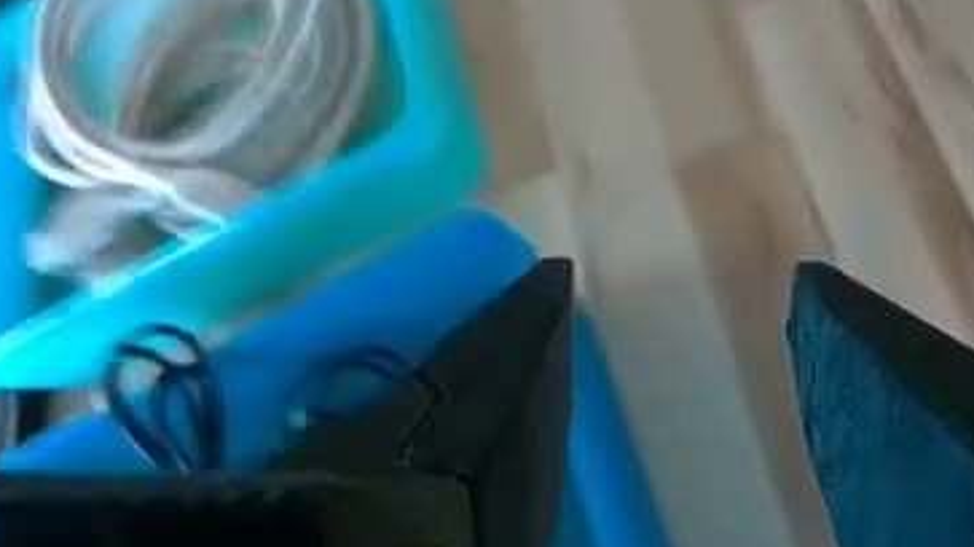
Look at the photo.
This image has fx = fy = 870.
Measured along the approach axis, the fingertips are short of the teal bin at pixel <191, 293> by 0.21m.
From the fingertips, the distance to the blue bin at pixel <401, 301> comes to 0.21m.
Measured sideways from the fingers, the position of the teal bin at pixel <191, 293> is 0.18m left.
